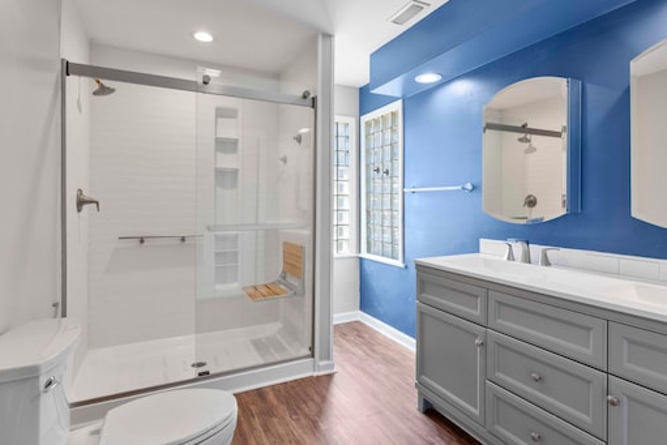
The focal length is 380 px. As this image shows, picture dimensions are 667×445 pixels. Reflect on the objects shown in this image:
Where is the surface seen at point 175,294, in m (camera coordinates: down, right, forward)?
(0.59, -1.31, 3.20)

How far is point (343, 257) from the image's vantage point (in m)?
3.99

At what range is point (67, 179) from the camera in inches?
88.6

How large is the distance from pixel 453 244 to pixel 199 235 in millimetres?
1795

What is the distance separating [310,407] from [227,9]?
8.26ft

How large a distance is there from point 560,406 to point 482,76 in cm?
198

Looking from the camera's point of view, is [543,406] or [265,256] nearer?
[543,406]

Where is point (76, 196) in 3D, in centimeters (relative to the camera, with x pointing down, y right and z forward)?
(-17, -163, 244)

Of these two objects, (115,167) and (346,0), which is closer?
(346,0)

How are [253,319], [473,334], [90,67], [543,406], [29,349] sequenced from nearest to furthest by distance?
1. [29,349]
2. [543,406]
3. [473,334]
4. [90,67]
5. [253,319]

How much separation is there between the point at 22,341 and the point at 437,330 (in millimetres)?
1806

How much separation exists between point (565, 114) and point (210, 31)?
2.36 metres

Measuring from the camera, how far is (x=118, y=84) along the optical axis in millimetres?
2873

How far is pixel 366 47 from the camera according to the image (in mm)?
2932

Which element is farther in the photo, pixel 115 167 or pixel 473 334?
pixel 115 167

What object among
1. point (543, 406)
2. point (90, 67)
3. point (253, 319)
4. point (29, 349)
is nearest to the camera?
point (29, 349)

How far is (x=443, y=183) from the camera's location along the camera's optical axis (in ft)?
9.54

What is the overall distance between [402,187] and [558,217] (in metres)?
1.51

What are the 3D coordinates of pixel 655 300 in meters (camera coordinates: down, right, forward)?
(0.31, 1.28, 1.50)

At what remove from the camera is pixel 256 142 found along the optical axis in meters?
2.58

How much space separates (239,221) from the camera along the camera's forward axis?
2557 millimetres

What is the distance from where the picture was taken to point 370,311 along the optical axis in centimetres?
387

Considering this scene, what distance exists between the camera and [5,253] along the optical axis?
1354 mm
